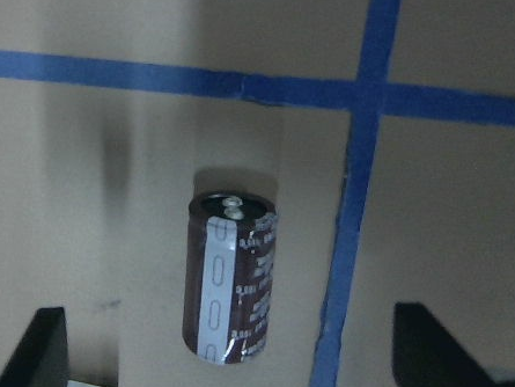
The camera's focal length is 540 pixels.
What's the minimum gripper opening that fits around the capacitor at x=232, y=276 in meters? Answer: Close to 0.029 m.
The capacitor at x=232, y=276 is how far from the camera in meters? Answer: Depth: 0.168 m.
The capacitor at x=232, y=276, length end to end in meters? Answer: Estimated 0.057 m.
